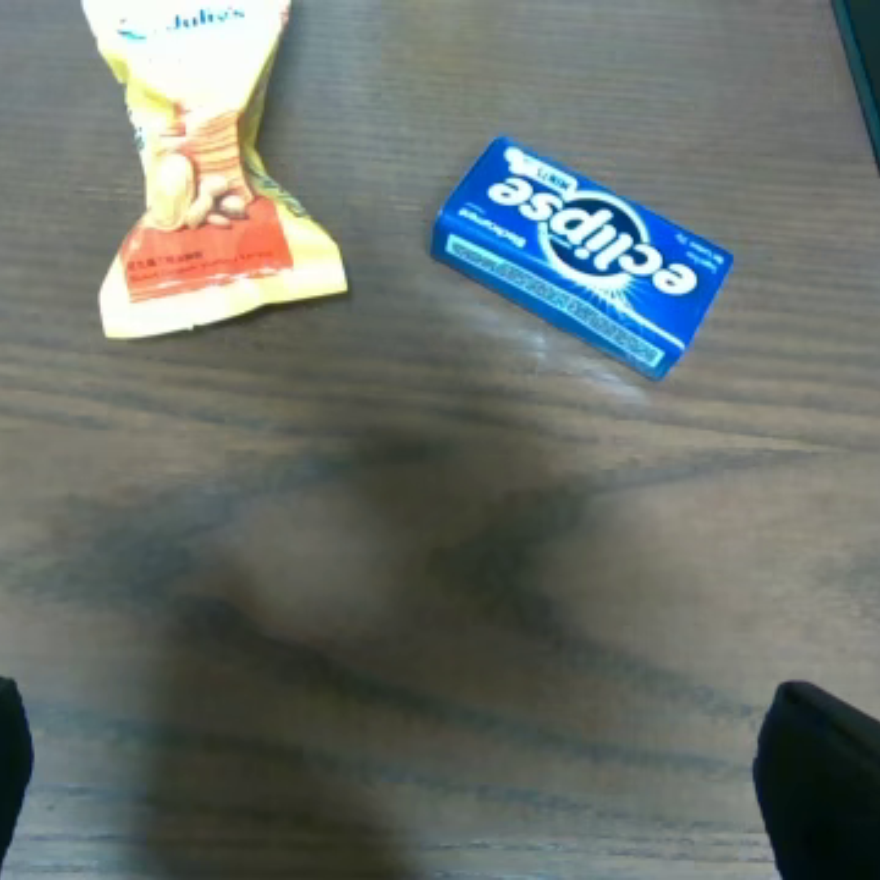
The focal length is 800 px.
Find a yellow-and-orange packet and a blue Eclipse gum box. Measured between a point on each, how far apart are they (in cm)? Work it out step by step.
Yellow-and-orange packet: pixel (226, 253), depth ≈ 21.0 cm
Blue Eclipse gum box: pixel (558, 243), depth ≈ 21.6 cm
Offset in the image plane ≈ 8.9 cm
Depth offset = 21.6 − 21.0 = 0.6 cm
Total distance = √(offset in the image plane² + depth offset²) = √(8.9² + 0.6²) = 8.9 cm
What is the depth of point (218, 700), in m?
0.189
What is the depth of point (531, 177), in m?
0.224
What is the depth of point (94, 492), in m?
0.207
